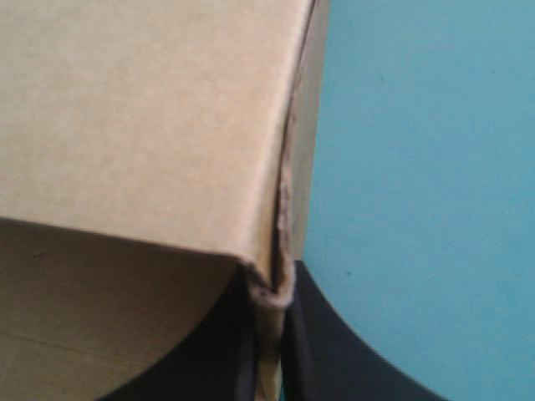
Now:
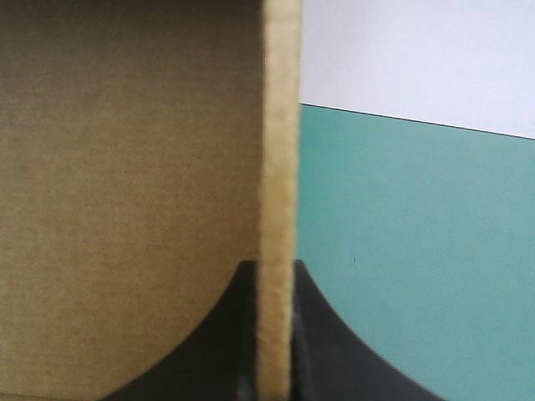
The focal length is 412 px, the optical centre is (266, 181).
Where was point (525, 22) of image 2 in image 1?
out of view
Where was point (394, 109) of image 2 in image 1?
out of view
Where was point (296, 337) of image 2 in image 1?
on the gripper
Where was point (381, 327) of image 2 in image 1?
[406, 155]
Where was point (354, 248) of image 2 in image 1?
[370, 62]
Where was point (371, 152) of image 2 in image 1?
out of view
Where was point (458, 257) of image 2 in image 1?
[511, 72]
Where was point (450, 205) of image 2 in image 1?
[500, 11]
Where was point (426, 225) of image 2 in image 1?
[469, 34]
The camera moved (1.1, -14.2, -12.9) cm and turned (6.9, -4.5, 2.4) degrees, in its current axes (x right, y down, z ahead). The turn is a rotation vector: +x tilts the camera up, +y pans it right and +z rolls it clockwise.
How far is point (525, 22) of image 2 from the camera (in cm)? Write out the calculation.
In image 1: out of view, so can't triangulate
Estimated depth ≈ 55.9 cm
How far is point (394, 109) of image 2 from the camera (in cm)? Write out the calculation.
In image 1: out of view, so can't triangulate
Estimated depth ≈ 56.6 cm
